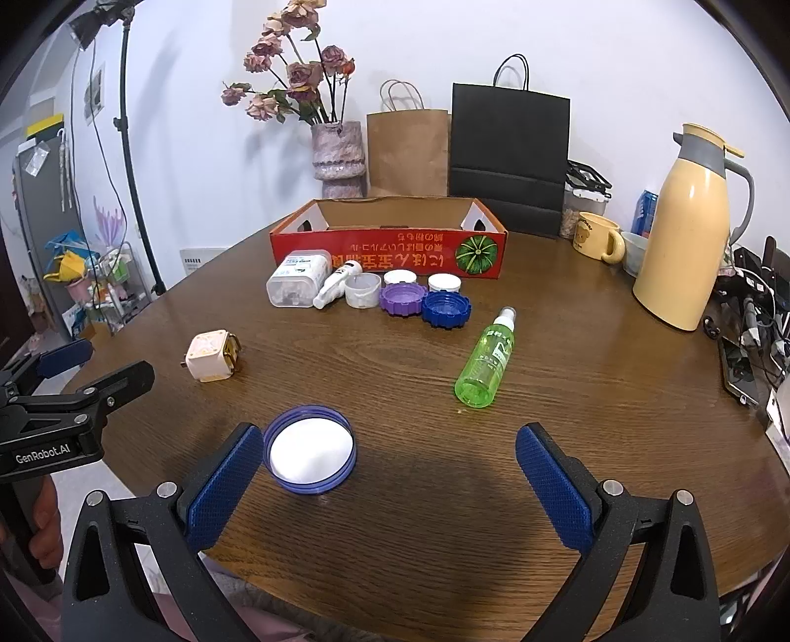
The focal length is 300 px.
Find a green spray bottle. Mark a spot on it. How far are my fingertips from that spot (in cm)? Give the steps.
Where the fingertips would meet: pixel (393, 418), depth ≈ 12.9 cm
Green spray bottle: pixel (488, 358), depth ≈ 23.2 cm
Ahead = object depth - fingertip depth = 23.2 - 12.9 = 10.3 cm
Right of the fingertips ≈ 7.6 cm
Down from the fingertips ≈ -1.7 cm
Total distance = sqrt(ahead^2 + right^2 + down^2) = sqrt(10.3^2 + 7.6^2 + (-1.7)^2) = 12.9 cm
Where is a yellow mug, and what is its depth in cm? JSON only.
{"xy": [595, 241], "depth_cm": 47.5}
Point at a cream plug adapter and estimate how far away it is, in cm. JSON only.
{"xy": [213, 356], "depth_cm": 24.4}
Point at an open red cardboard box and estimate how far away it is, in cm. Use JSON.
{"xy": [390, 242], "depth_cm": 38.3}
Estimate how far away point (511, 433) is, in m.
0.210
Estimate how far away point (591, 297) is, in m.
0.371
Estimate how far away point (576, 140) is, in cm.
50.8
